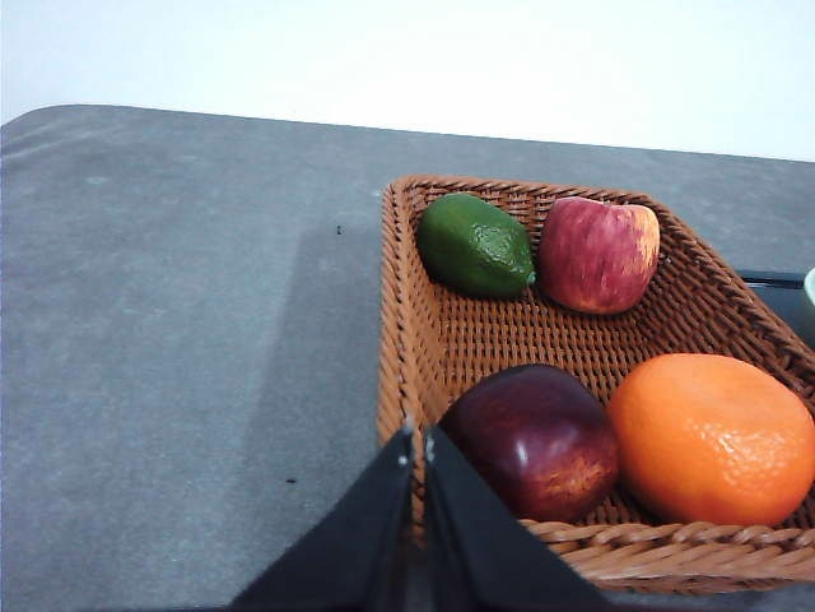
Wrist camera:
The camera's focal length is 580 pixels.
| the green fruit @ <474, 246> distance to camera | 35.0 cm |
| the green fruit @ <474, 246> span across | 5.8 cm |
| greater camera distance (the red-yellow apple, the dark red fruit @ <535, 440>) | the red-yellow apple |
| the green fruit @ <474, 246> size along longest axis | 8.4 cm |
